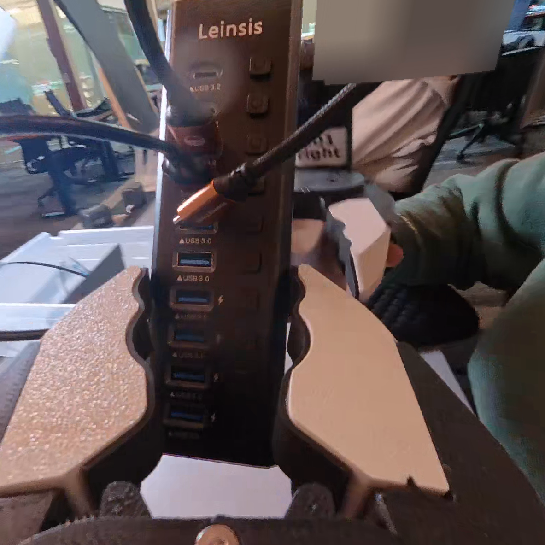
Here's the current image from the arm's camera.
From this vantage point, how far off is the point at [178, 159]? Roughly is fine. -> Close to 12 centimeters.
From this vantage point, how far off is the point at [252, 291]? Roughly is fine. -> Close to 12 centimeters.
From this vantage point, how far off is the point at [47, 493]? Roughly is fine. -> Close to 5 centimeters.
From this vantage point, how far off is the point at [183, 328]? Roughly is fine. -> Close to 12 centimeters.
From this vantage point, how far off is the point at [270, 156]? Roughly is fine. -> Close to 11 centimeters.
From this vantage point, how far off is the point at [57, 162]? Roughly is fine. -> Close to 318 centimeters.
